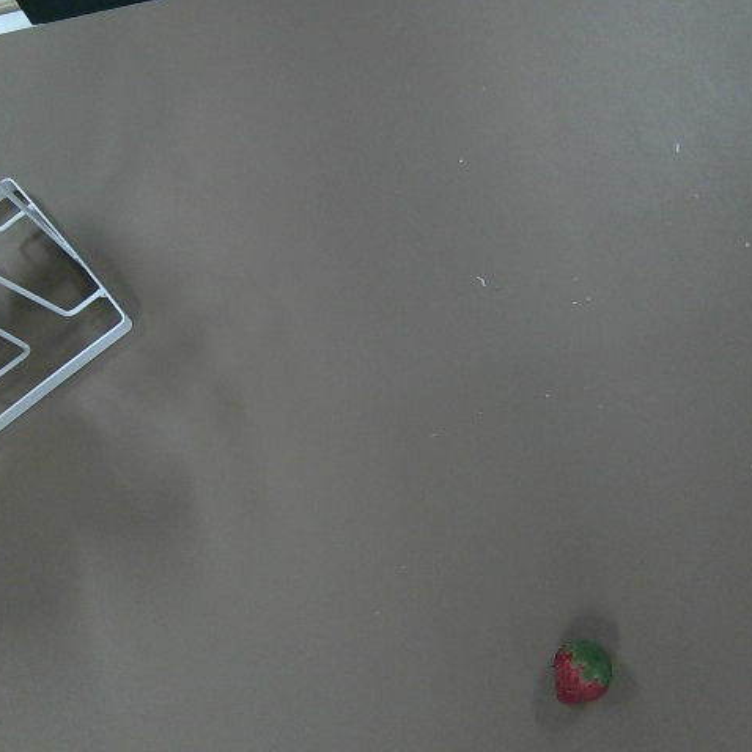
The strawberry @ (582,666) appears at a camera distance of 39.1 centimetres.
The physical width of the strawberry @ (582,666) comes out to 3.0 centimetres.
